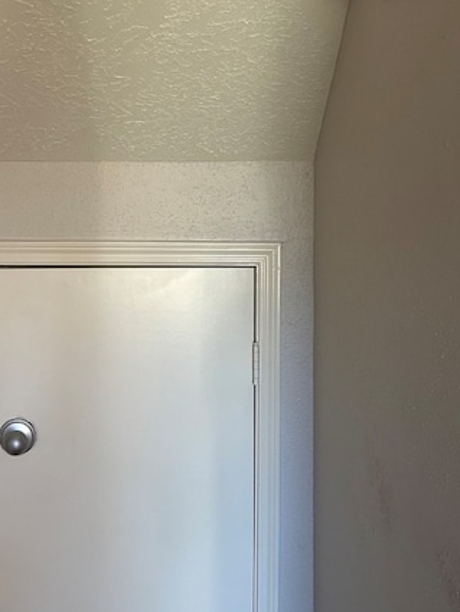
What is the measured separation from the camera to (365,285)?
1.30 m

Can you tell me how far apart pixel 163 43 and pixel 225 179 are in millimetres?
397

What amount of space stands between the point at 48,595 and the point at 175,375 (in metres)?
0.58

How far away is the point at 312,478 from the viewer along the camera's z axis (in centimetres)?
176

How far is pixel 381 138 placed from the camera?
1169 millimetres

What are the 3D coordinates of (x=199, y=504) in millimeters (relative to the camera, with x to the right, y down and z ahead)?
(-75, 445, 1745)

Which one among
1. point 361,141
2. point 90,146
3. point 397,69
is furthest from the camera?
point 90,146

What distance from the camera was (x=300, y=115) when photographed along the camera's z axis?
4.89ft

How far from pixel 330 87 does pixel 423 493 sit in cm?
77

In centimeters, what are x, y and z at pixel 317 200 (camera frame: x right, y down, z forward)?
(19, -23, 160)

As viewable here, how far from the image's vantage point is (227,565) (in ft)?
5.85

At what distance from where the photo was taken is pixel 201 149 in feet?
5.08

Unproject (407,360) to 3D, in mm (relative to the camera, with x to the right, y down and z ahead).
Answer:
(258, 75, 1127)

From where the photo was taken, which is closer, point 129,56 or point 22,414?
point 129,56

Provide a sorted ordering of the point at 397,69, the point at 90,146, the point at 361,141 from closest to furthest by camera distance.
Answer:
the point at 397,69 → the point at 361,141 → the point at 90,146

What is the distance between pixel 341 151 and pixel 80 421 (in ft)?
2.72

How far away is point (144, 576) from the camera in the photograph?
175 centimetres

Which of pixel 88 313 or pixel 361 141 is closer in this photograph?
pixel 361 141

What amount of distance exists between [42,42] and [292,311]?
32.3 inches

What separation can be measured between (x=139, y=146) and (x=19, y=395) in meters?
0.62

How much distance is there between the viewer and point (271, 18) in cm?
127

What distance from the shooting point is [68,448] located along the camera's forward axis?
65.7 inches

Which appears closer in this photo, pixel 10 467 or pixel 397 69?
pixel 397 69
